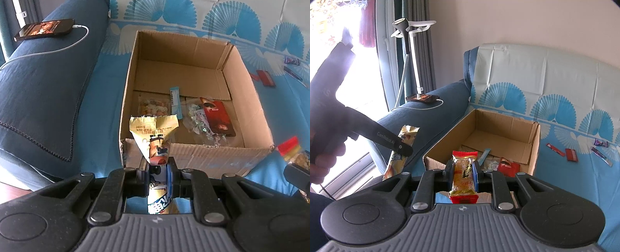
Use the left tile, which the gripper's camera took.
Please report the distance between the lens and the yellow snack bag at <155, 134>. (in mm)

about 145 millimetres

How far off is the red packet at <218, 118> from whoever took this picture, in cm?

about 43.8 centimetres

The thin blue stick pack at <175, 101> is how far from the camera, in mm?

about 467 millimetres

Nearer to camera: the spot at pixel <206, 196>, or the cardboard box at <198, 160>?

the spot at pixel <206, 196>

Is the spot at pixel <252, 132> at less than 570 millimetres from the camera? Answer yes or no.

yes

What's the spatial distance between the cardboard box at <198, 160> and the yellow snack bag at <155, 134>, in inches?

about 8.2 inches

